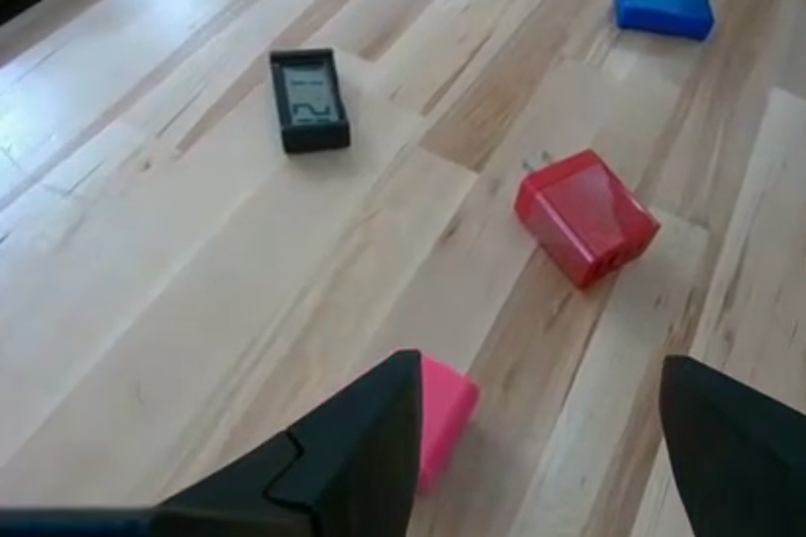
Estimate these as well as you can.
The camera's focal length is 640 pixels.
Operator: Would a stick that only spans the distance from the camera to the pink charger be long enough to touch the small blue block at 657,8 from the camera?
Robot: no
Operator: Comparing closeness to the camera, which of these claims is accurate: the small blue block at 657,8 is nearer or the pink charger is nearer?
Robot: the pink charger is nearer
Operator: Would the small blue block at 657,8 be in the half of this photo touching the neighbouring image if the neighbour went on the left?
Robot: no
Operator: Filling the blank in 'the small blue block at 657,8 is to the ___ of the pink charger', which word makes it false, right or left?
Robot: left
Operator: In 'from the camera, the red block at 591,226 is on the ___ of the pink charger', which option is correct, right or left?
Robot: right
